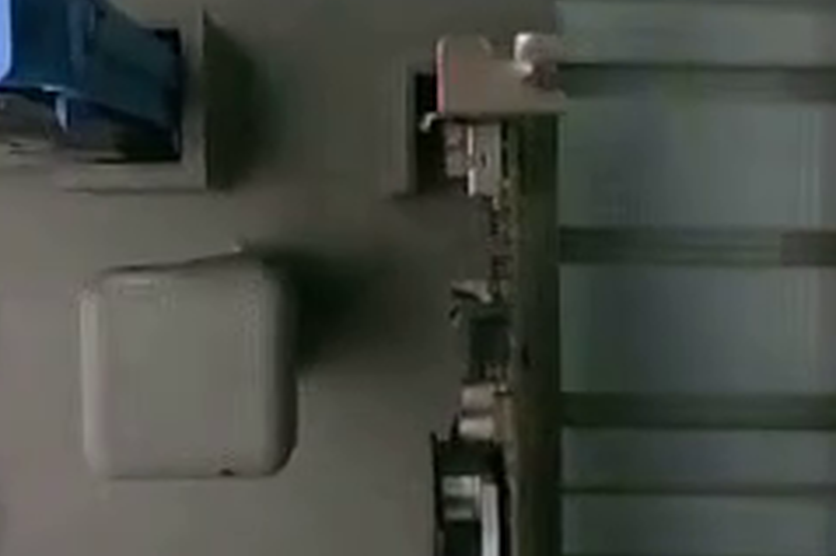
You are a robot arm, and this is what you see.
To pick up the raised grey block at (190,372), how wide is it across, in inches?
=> Close to 1.1 in.
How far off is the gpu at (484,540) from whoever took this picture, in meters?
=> It's roughly 0.252 m from the lens.
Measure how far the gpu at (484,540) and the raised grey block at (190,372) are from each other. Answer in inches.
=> roughly 3.4 in
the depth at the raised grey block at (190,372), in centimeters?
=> Estimated at 18.8 cm.
